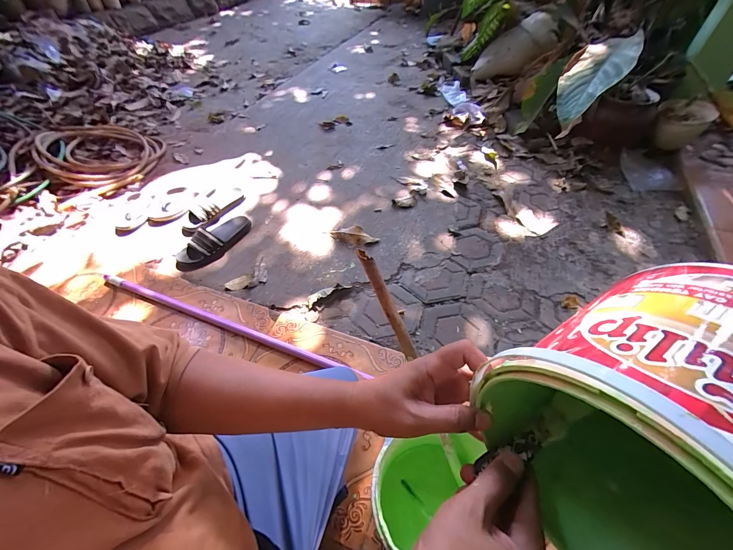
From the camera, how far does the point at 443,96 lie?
1840mm

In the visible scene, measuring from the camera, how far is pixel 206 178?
138.7 centimetres

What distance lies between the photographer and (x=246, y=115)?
1.846 m

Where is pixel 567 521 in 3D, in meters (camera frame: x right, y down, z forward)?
(0.163, 0.200, 0.257)

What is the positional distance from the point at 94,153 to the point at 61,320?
1796 millimetres

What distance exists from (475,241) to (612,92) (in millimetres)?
902

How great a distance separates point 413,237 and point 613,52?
817 millimetres

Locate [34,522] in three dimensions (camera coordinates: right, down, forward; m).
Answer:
(-0.183, 0.136, 0.174)

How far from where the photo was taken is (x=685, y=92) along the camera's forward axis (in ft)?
4.510

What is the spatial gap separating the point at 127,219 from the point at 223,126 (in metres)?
0.832

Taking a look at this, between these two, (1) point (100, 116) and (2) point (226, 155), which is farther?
(1) point (100, 116)

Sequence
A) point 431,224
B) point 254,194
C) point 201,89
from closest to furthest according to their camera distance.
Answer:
point 431,224 → point 254,194 → point 201,89

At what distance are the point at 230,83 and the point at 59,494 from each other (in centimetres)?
248.4

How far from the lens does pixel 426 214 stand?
3.909 feet

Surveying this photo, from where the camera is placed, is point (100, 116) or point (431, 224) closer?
point (431, 224)

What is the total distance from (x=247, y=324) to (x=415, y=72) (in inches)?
84.13

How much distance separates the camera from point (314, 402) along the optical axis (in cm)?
30.8

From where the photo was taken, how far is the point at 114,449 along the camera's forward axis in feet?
0.736

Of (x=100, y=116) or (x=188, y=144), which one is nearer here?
(x=188, y=144)

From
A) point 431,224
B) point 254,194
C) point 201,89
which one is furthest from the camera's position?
point 201,89

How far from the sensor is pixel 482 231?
1.126m

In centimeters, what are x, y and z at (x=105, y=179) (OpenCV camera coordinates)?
(-111.1, -40.5, 134.9)

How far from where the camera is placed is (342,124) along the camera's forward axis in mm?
1690
